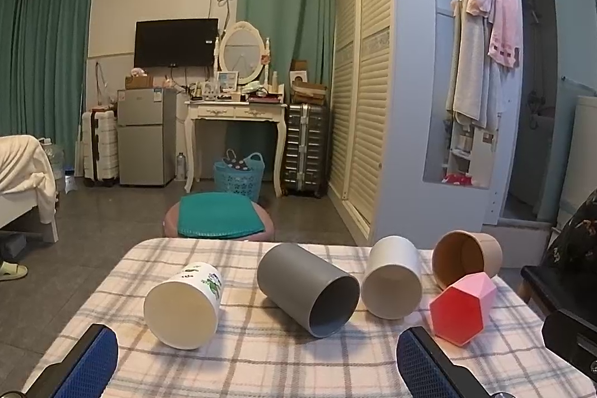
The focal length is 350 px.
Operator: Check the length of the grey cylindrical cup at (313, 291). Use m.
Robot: 0.116 meters
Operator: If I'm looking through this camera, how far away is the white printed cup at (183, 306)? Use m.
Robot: 0.303 meters
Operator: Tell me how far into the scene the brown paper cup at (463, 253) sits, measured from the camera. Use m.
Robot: 0.439 meters
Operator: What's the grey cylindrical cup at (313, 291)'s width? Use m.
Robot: 0.066 meters
